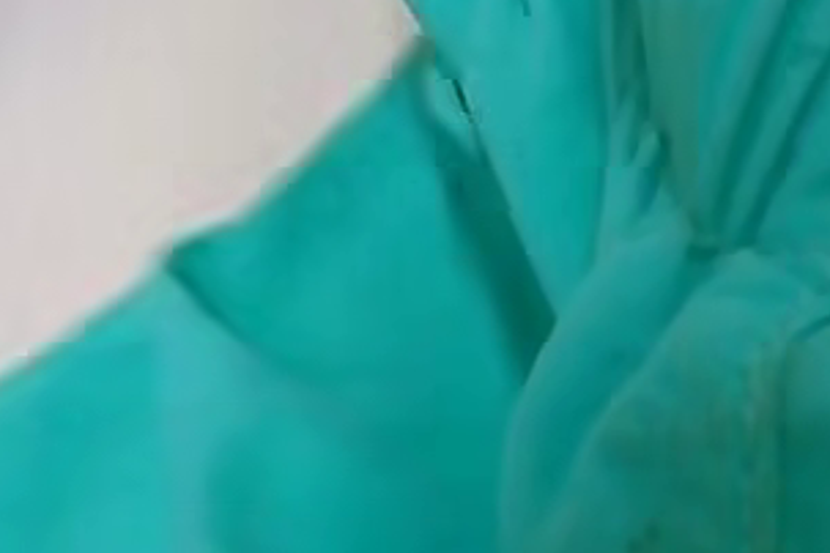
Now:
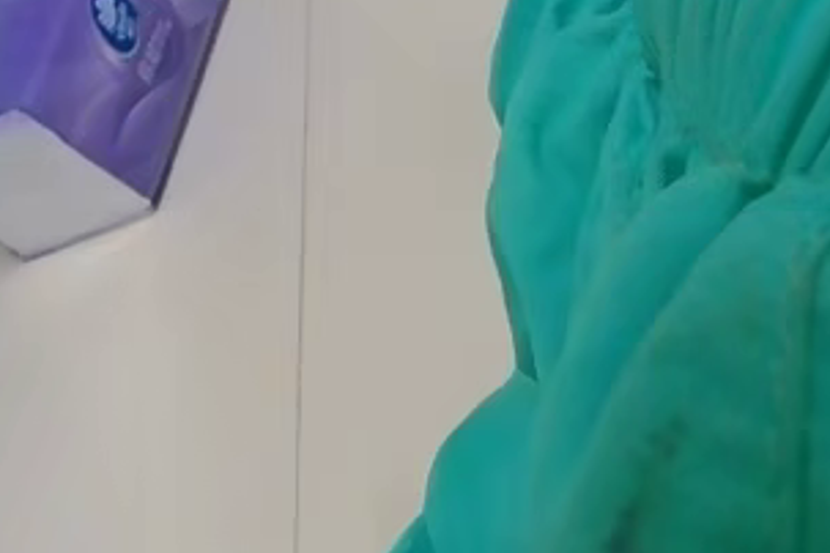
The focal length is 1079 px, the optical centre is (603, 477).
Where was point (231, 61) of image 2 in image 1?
out of view
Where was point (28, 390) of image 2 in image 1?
out of view
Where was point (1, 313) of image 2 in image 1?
out of view
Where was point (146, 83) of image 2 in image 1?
out of view
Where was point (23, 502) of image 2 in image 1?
out of view
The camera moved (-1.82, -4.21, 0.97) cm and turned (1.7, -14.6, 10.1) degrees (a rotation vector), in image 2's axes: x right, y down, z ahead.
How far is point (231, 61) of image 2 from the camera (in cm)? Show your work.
Match in image 1: out of view, so can't triangulate
Depth by eye ≈ 44.5 cm
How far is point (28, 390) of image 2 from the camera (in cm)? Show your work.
Match in image 1: out of view, so can't triangulate
Depth by eye ≈ 42.2 cm
